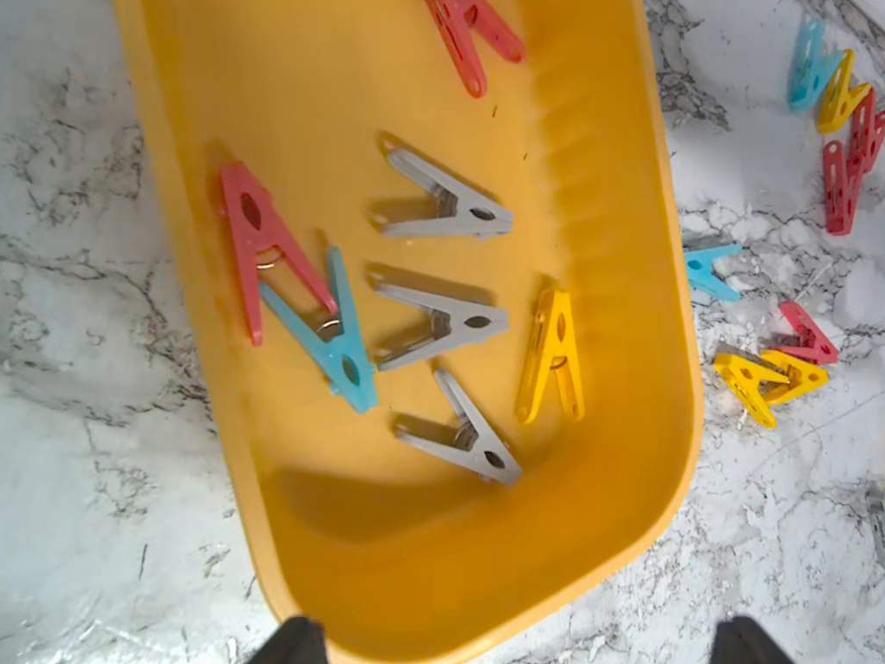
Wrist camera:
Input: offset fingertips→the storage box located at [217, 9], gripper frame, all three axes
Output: left: 9.4 centimeters, up: 8.6 centimeters and forward: 14.9 centimeters
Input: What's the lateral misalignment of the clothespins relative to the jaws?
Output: left: 1.7 centimeters
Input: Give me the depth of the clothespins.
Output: 22.6 centimeters
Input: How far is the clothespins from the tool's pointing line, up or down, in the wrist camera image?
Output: up: 8.4 centimeters
